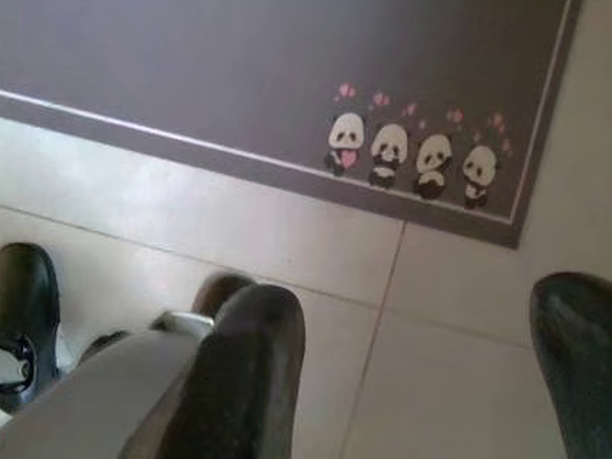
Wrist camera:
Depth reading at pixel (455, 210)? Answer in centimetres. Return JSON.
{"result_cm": 62.3}
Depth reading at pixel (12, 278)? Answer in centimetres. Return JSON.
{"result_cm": 60.0}
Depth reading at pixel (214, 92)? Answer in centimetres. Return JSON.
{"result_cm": 61.8}
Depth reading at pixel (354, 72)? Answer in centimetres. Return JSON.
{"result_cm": 61.5}
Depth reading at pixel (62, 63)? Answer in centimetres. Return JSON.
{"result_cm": 61.7}
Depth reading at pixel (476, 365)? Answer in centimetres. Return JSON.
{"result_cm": 63.2}
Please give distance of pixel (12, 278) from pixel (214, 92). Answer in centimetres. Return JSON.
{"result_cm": 28.1}
